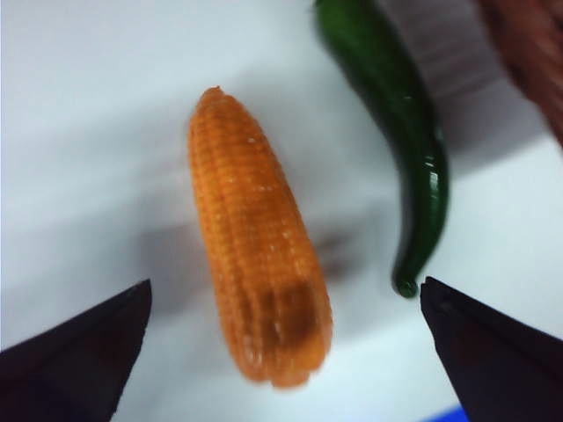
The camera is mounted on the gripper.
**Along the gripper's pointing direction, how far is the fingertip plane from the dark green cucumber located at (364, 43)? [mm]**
Approx. 96 mm

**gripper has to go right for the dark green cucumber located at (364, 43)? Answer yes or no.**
Yes

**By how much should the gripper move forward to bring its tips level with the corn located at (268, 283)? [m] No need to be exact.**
Approx. 0.03 m

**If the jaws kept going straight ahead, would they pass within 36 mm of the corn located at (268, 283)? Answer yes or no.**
Yes

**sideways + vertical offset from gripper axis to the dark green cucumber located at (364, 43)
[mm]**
Right 37 mm, up 80 mm

